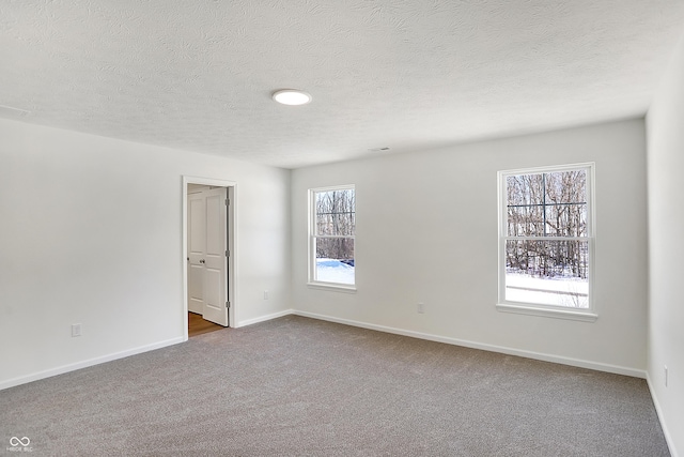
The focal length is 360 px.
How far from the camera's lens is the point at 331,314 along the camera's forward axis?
18.0 ft

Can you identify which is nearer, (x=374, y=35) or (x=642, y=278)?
(x=374, y=35)

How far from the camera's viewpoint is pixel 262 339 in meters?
4.57

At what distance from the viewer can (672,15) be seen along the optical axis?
67.1 inches

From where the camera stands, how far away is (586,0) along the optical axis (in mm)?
1600

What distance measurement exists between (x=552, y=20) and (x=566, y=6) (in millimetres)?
112

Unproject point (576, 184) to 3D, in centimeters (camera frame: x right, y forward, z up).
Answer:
(238, 370, 44)

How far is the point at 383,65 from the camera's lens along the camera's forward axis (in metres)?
2.22

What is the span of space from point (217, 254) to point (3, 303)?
2.44 meters

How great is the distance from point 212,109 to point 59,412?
102 inches

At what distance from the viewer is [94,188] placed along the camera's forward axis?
12.3 ft

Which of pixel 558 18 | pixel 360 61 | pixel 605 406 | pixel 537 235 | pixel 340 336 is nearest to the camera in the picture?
pixel 558 18

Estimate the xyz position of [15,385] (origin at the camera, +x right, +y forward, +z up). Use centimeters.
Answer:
(-288, 322, -139)

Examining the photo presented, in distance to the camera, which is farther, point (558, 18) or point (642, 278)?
point (642, 278)

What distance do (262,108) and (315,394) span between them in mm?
2408

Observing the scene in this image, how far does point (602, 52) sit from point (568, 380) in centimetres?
271

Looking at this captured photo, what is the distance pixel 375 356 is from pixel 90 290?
3031 millimetres

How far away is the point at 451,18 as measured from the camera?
1.73 metres

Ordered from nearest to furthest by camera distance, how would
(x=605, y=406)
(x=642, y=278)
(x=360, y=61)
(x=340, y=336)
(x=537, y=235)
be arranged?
(x=360, y=61), (x=605, y=406), (x=642, y=278), (x=537, y=235), (x=340, y=336)

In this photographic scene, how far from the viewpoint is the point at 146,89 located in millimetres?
2537

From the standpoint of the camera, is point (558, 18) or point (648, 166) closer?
point (558, 18)

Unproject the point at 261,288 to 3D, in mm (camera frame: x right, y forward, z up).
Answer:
(-1217, 5500, -903)

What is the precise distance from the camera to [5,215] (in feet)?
10.5
